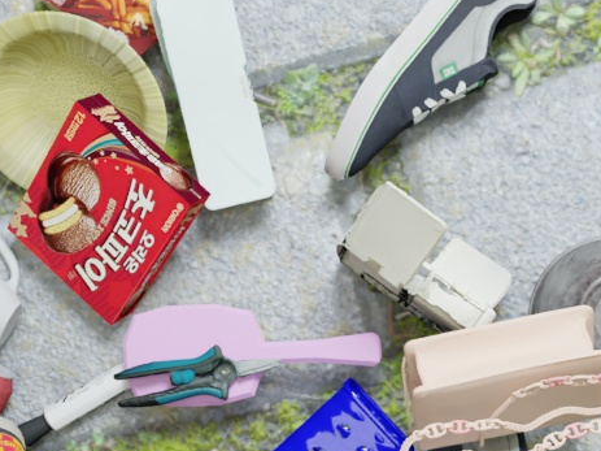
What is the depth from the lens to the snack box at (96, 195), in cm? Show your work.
Opposite edges: (45, 154), (167, 261)
Real size parallel to the image plane ≈ 14.3 cm
Size in the image = sqrt((167 - 45)^2 + (261 - 154)^2) = 162 px
Focal length ≈ 1190 px
Depth = focal length * real size / size in the image = 1190 * 14.3 / 162 = 105.0 cm
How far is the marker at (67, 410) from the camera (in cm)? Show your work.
Opposite edges: (23, 440), (126, 380)
Real size parallel to the image plane ≈ 11.0 cm
Size in the image = sqrt((126 - 23)^2 + (440 - 380)^2) = 119 px
Depth = focal length * real size / size in the image = 1190 * 11.0 / 119 = 110.0 cm
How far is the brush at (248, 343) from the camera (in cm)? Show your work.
Opposite edges: (123, 355), (381, 355)
Real size parallel to the image plane ≈ 23.0 cm
Size in the image = 381 - 123 = 258 px
Depth = focal length * real size / size in the image = 1190 * 23.0 / 258 = 106.1 cm
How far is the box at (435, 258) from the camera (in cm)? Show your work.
Opposite edges: (356, 214), (495, 318)
Real size parallel to the image plane ≈ 14.1 cm
Size in the image = sqrt((495 - 356)^2 + (318 - 214)^2) = 174 px
Depth = focal length * real size / size in the image = 1190 * 14.1 / 174 = 96.4 cm
